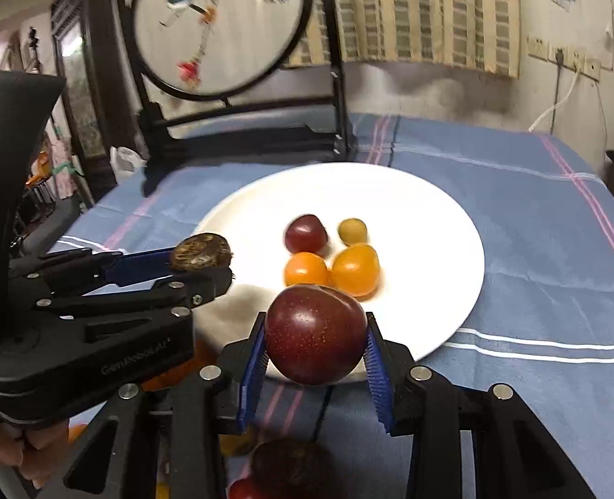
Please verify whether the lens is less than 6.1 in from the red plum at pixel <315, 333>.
Yes.

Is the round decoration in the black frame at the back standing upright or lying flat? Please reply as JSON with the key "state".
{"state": "upright"}

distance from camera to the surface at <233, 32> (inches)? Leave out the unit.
29.6

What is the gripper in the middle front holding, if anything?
It is holding a shiny, dark red round fruit that looks like a plum.

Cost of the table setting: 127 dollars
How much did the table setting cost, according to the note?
The table setting cost 127 dollars.

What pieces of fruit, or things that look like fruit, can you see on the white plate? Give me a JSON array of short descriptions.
["dark red round fruit", "small olive-green round fruit", "orange fruit", "orange fruit"]

